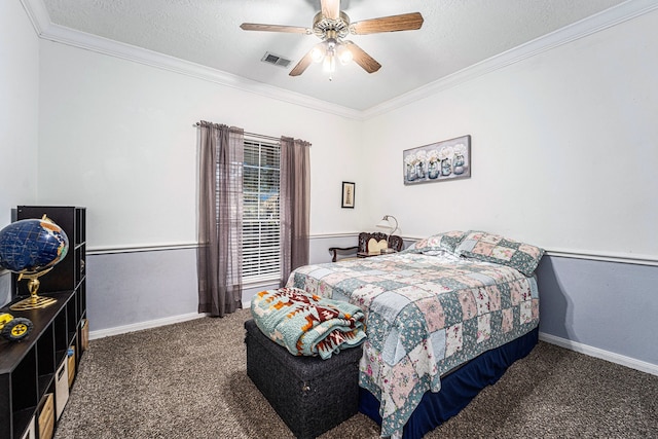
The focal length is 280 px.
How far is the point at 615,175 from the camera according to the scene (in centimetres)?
234

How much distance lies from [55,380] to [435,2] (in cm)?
353

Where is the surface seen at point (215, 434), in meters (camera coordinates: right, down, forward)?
(-0.62, 1.17, 1.55)

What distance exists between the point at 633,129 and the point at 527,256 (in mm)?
1261

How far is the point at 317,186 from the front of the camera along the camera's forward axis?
4238 mm

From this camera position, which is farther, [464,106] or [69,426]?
[464,106]

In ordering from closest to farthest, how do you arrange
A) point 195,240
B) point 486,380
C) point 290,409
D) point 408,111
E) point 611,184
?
point 290,409 < point 486,380 < point 611,184 < point 195,240 < point 408,111

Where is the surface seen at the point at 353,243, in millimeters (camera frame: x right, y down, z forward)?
(400, 392, 4715)

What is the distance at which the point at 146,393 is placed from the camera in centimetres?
190

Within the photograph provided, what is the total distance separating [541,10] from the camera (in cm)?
232

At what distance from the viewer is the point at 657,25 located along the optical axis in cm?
216

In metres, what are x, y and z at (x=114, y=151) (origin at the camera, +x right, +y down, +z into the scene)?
(-2.10, -0.67, 2.79)

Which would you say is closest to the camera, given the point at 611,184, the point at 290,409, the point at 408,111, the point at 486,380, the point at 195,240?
the point at 290,409

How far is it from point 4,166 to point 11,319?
1135mm

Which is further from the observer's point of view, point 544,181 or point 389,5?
point 544,181

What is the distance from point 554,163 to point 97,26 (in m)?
4.33

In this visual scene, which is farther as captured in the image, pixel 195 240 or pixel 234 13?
pixel 195 240

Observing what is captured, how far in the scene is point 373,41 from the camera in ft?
8.84

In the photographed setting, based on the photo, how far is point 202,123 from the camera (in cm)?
320

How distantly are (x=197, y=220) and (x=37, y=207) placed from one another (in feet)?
4.50

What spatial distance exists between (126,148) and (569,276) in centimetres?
438

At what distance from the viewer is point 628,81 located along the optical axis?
2.29m

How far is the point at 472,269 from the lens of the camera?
2.38m
